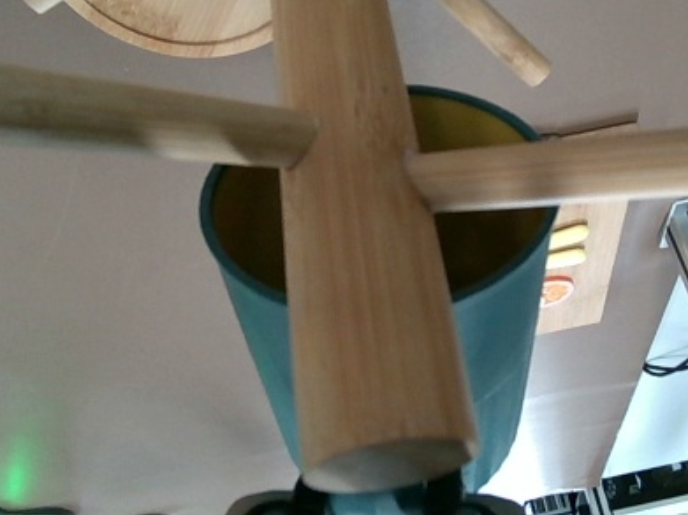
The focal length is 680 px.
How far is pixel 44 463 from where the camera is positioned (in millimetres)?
963

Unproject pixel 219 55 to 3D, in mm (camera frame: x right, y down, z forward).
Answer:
(-68, -112, 385)

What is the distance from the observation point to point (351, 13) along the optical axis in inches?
4.78

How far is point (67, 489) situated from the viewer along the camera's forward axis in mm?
1078

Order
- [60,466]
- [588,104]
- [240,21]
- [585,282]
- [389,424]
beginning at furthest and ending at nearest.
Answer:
[60,466]
[585,282]
[588,104]
[240,21]
[389,424]

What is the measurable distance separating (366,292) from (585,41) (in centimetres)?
37.8

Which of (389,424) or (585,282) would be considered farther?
(585,282)

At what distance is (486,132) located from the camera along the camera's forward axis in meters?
0.160

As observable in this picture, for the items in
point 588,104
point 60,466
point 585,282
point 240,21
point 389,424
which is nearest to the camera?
point 389,424

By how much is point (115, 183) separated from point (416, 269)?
427mm

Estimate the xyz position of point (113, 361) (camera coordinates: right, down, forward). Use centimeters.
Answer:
(-23.0, 10.4, 72.6)

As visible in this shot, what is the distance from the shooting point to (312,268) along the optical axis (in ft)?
0.326

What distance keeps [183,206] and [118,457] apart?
58.9 centimetres

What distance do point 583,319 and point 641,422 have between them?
605 millimetres

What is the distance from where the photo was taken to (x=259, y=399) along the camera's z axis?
863 mm

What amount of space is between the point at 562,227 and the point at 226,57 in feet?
1.027

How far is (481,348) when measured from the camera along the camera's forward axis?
13.5cm

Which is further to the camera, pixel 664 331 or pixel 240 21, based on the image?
pixel 664 331

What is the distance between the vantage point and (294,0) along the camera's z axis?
4.96 inches

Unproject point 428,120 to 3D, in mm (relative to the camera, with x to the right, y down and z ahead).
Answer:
(21, -34, 167)

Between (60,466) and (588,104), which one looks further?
(60,466)

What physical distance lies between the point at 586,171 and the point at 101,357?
68.8 centimetres

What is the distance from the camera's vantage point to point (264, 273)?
0.524 ft
